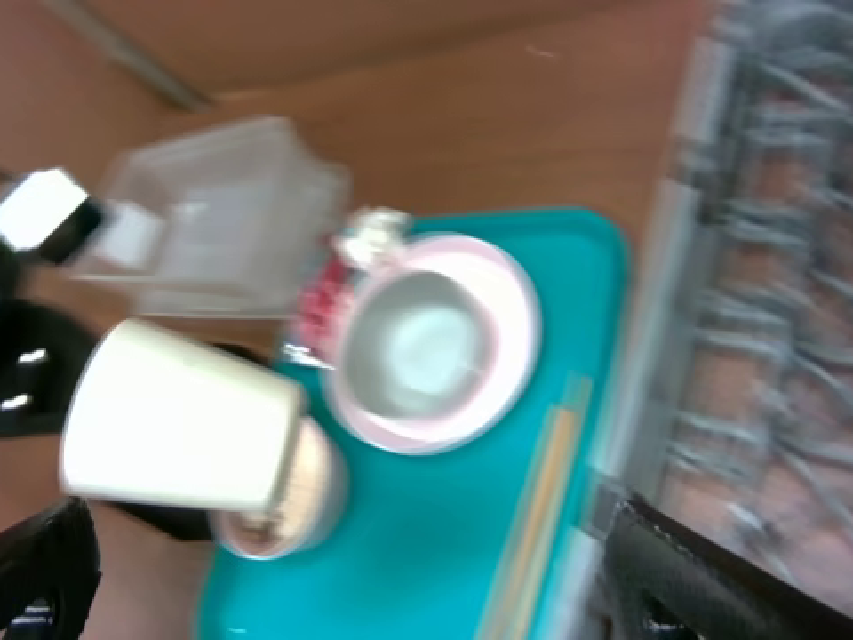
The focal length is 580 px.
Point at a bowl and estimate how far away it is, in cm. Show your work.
Location: (414, 345)
Opposite edges: (366, 409), (463, 291)
Apparent size = √((463 - 366)² + (409 - 291)²) = 153 px
Actual size ≈ 12.0 cm
Distance from the camera = focal length · actual size / apparent size = 580 · 12.0 / 153 = 45.5 cm
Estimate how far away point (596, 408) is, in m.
0.379
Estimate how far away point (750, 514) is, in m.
0.307
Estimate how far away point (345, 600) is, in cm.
43.3
